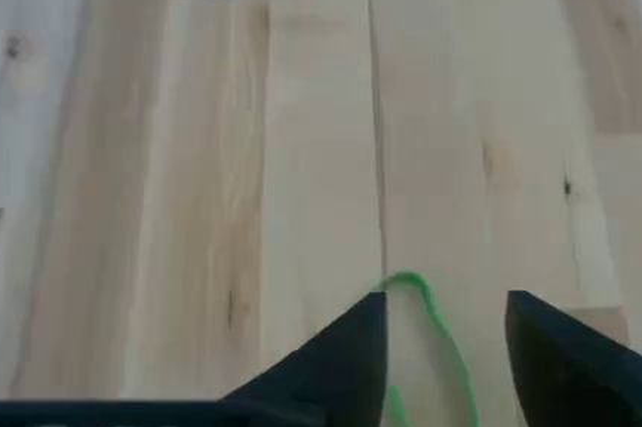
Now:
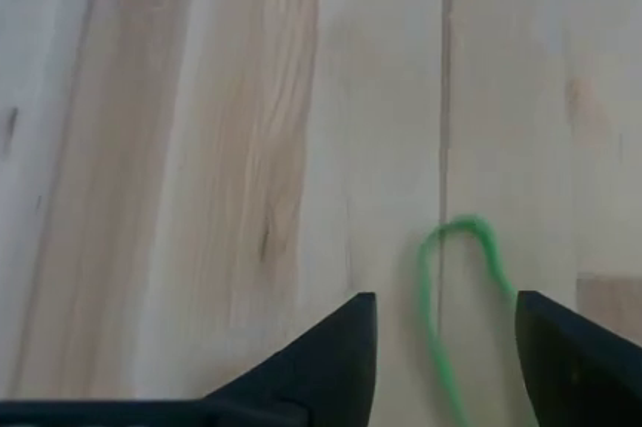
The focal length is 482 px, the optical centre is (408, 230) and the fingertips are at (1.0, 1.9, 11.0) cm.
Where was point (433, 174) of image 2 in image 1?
[374, 236]
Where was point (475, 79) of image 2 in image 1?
[404, 151]
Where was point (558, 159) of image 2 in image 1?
[480, 215]
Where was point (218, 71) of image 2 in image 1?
[181, 164]
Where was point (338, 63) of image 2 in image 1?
[285, 147]
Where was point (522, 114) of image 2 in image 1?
[447, 179]
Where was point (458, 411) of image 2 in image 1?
out of view
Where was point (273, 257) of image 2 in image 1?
[239, 321]
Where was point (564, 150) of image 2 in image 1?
[485, 207]
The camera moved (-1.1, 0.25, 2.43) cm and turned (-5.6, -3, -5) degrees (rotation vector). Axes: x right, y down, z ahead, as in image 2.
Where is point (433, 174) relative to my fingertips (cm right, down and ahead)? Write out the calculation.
Match in image 1: (374, 236)
Lens distortion: small
Corrected for the turn = (374, 236) rotated by (5.6, 3, 5) degrees = (401, 187)
Disparity in x = 401 - 433 = -32 px
Pixels from centre = 401 - 408 = -7 px
Depth = (focal length * move right - pixels from centre * move ahead) / disparity = (482 * (-1.1) - (-7) * 2.43) / (-32) = (-530.2 - (-17.01)) / (-32) = -513.19 / (-32) = 16.0 cm
Right of the camera = (x - centre x) * depth / focal length = (433 - 408) * 16.0 / 482 = 0.8 cm
Down from the camera = (y - centre y) * depth / focal length = (174 - 230) * 16.0 / 482 = -1.9 cm
From the fingertips = (right, down, depth) - fingertips = (0.8, -1.9, 16.0) - (1.0, 1.9, 11.0) = (-0.2, -3.8, 5.0) cm
Would closing now pinch that exact spot? no
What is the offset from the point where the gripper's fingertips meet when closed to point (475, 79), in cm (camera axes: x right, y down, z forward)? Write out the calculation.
Match in image 1: (404, 151)
Lens distortion: small
Corrected for the turn = (404, 151) rotated by (5.6, 3, 5) degrees = (439, 103)
Disparity in x = 439 - 475 = -36 px
Pixels from centre = 439 - 408 = 31 px
Depth = (focal length * move right - pixels from centre * move ahead) / disparity = (482 * (-1.1) - 31 * 2.43) / (-36) = (-530.2 - 75.33) / (-36) = -605.53 / (-36) = 16.8 cm
Right of the camera = (x - centre x) * depth / focal length = (475 - 408) * 16.8 / 482 = 2.3 cm
Down from the camera = (y - centre y) * depth / focal length = (79 - 230) * 16.8 / 482 = -5.3 cm
From the fingertips = (right, down, depth) - fingertips = (2.3, -5.3, 16.8) - (1.0, 1.9, 11.0) = (1.3, -7.2, 5.8) cm
Would closing now pinch that exact spot? no
